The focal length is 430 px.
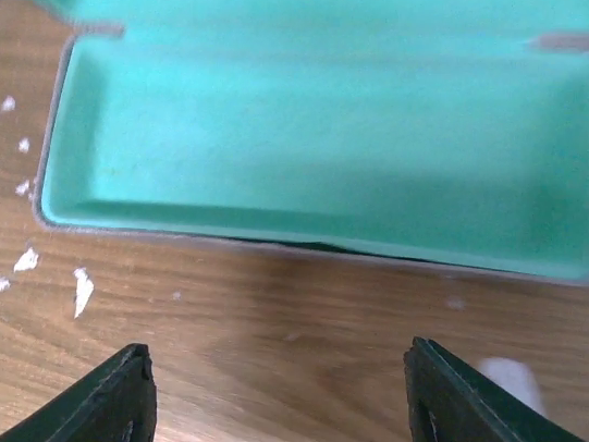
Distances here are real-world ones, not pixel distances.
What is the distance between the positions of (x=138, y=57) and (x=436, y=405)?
0.135 m

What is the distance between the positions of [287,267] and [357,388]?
41 millimetres

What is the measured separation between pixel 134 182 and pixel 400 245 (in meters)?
0.088

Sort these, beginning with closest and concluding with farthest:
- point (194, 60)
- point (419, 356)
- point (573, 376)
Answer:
point (419, 356)
point (573, 376)
point (194, 60)

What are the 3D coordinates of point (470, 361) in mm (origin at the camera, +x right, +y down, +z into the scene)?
(51, 41, 124)

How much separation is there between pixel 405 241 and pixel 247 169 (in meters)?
0.054

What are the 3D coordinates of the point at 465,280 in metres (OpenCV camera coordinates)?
(0.051, 0.018, 0.128)

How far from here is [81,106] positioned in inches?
5.36

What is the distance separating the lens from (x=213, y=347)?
5.19 inches

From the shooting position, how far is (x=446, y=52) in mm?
137

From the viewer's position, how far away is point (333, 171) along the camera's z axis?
0.441 ft

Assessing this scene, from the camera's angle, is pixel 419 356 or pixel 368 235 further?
pixel 368 235

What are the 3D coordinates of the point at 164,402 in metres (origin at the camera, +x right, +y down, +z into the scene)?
(-0.040, 0.057, 0.131)

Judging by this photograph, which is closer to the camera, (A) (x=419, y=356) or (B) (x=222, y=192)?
(A) (x=419, y=356)

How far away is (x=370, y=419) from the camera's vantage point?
12.4 cm

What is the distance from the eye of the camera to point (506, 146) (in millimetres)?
131

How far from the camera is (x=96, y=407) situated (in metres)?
0.070

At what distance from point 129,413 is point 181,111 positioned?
0.096 metres

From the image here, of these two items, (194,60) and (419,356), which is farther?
(194,60)

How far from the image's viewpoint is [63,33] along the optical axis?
15.4 cm

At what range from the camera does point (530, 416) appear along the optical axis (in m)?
0.063

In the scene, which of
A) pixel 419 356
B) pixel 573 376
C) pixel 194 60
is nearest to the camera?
pixel 419 356

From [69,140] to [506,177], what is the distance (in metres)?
0.137
